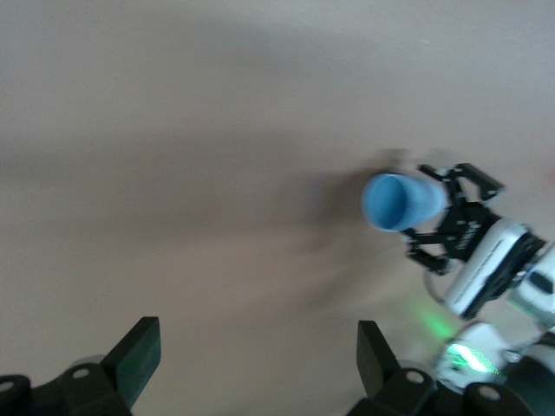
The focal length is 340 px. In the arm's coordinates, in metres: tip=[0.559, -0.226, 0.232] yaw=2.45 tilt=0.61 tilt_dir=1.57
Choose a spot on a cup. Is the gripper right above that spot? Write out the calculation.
Cup: at (397, 201)
Going straight down, the gripper lands at: (177, 168)
Error right in the image ≈ 0.271 m
Error up in the image ≈ -0.087 m
Image right, in the arm's axes = (cos(yaw), sin(yaw)) = (cos(2.45), sin(2.45)) = (-0.770, 0.638)
Image up, in the arm's axes = (-sin(yaw), cos(yaw)) = (-0.638, -0.770)
Move = error right × image right + error up × image up = 0.271 × (-0.770, 0.638) + (-0.087) × (-0.638, -0.770) = (-0.153, 0.240) m
Target = tip + move = (0.559, -0.226) + (-0.153, 0.240) = (0.406, 0.014) m
Distance to move = √((-0.153)² + 0.240²) = 0.285 m
Lined up (within 0.02 m)? 0.285 ≥ 0.02, so no
